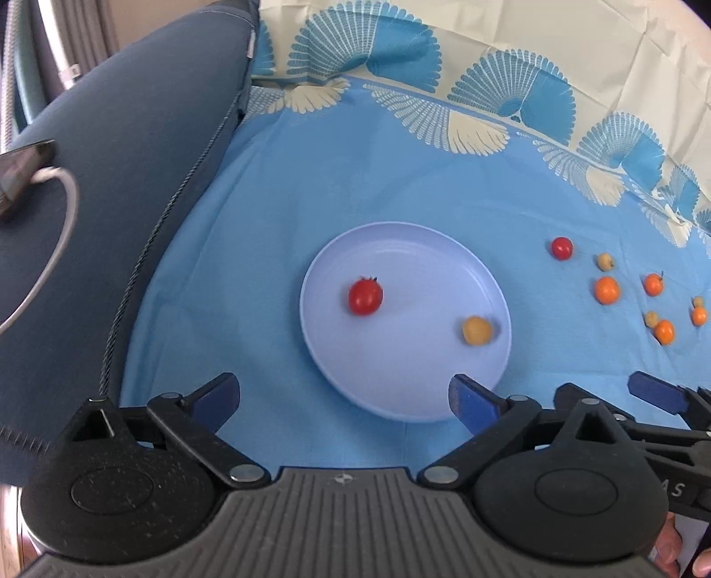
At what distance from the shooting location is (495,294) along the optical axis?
30.5 centimetres

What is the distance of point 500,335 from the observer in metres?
0.29

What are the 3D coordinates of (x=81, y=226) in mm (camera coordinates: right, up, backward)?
(-189, 51, -175)

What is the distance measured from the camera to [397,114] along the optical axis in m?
0.45

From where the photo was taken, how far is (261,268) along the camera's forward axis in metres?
0.30

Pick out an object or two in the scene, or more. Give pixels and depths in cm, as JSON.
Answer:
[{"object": "pale lilac plate", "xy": [400, 249], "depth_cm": 33.0}, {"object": "red cherry tomato", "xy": [365, 295], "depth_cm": 28.3}, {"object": "yellow-orange round fruit", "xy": [477, 330], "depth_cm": 28.2}]

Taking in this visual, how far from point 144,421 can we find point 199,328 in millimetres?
193

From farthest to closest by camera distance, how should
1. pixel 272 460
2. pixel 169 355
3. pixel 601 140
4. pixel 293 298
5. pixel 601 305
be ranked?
pixel 601 140 > pixel 601 305 > pixel 293 298 > pixel 169 355 > pixel 272 460

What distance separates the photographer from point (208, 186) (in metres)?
0.35

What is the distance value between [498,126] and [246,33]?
45.6cm

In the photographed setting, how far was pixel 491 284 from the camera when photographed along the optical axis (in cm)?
30.9

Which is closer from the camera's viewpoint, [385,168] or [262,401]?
[262,401]

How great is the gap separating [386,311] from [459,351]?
77 millimetres

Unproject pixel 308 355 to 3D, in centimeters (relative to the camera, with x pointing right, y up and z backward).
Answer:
(-3.2, -4.7, -26.7)

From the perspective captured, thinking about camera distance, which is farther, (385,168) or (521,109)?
(521,109)

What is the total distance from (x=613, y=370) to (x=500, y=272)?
0.19m

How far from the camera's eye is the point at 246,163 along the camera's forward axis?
0.36 meters

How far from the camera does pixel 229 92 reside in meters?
0.38
